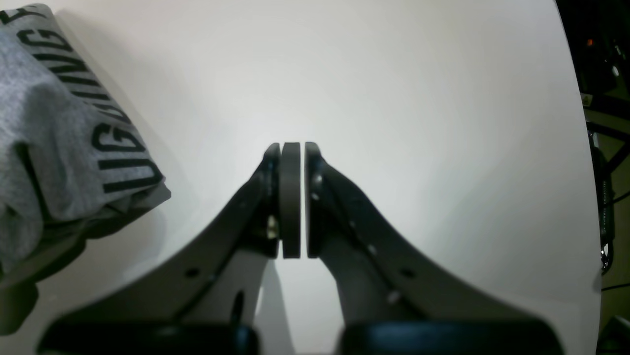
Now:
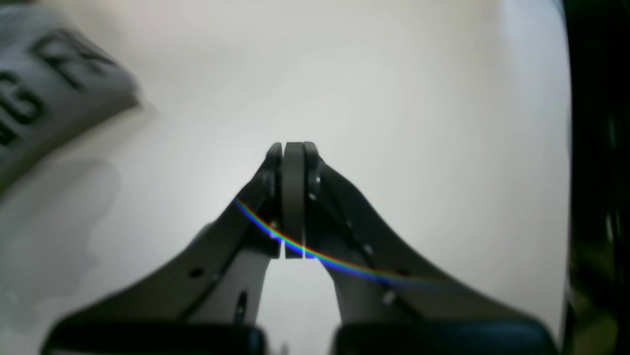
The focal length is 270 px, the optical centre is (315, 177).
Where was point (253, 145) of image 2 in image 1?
[194, 91]
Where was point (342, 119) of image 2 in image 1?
[286, 35]
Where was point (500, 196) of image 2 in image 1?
[492, 69]
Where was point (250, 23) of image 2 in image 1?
out of view
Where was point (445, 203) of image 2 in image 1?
[430, 94]
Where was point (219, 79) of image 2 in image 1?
[130, 31]
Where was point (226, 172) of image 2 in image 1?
[174, 128]
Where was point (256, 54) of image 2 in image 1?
out of view
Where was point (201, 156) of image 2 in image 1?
[140, 119]
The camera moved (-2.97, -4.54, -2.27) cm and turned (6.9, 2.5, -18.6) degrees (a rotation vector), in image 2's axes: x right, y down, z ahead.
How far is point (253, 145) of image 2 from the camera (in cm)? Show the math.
Same point in image 1: (194, 91)
Lens distortion: small
With the camera's turn undone = (194, 91) rotated by (-6.9, -2.5, 18.6) degrees = (213, 89)
Shift in y = 89 − 145 = -56 px
Pixels from centre = 89 − 177 = -88 px
Depth = (focal length × move down − pixels from centre × move ahead) ÷ shift = (270 × (-4.54) − (-88) × (-2.27)) ÷ (-56) = (-1225.8 − 199.76) ÷ (-56) = -1425.56 ÷ (-56) = 25.5 cm
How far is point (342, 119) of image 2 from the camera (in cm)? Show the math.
Same point in image 1: (286, 35)
Lens distortion: small
With the camera's turn undone = (286, 35) rotated by (-6.9, -2.5, 18.6) degrees = (316, 70)
Shift in y = 70 − 119 = -49 px
Pixels from centre = 70 − 177 = -107 px
Depth = (focal length × move down − pixels from centre × move ahead) ÷ shift = (270 × (-4.54) − (-107) × (-2.27)) ÷ (-49) = (-1225.8 − 242.89) ÷ (-49) = -1468.69 ÷ (-49) = 30.0 cm
